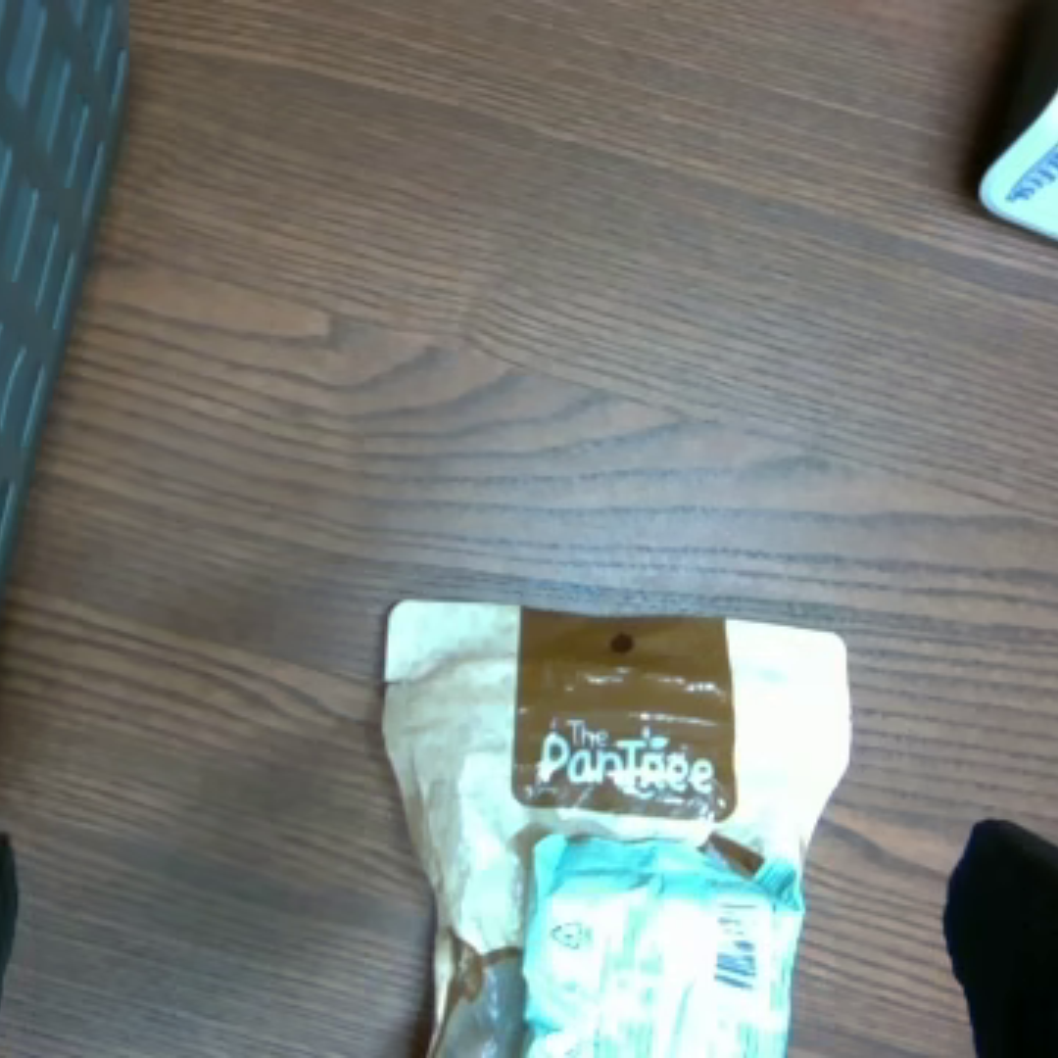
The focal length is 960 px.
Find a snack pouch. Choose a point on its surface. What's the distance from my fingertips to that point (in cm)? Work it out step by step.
Where the fingertips would meet: pixel (451, 869), depth ≈ 9.5 cm
Snack pouch: pixel (618, 747), depth ≈ 29.6 cm
Ahead = object depth − fingertip depth = 29.6 − 9.5 = 20.1 cm
Right of the fingertips ≈ 5.0 cm
Down from the fingertips ≈ 3.3 cm
Total distance = √(ahead² + right² + down²) = √(20.1² + 5.0² + 3.3²) = 21.0 cm
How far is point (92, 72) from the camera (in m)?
0.273
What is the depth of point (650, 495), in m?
0.342
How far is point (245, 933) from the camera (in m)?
0.319
